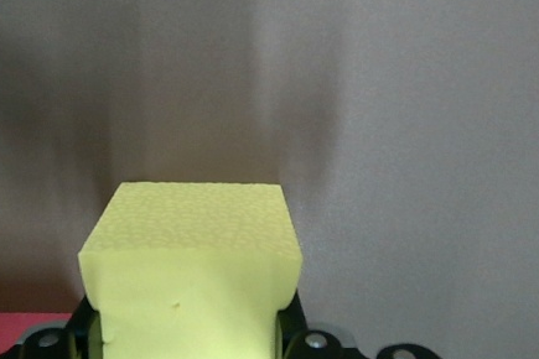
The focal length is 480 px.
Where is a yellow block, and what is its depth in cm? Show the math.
Position in the image: (191, 265)
Endpoints: (93, 305), (285, 305)
Apparent size = 285 - 93 = 192 px
Real size: about 5.4 cm
Depth = focal length * real size / apparent size = 480 * 5.4 / 192 = 13.5 cm
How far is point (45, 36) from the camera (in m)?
0.17
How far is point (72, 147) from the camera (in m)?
0.18
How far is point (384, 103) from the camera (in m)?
0.17
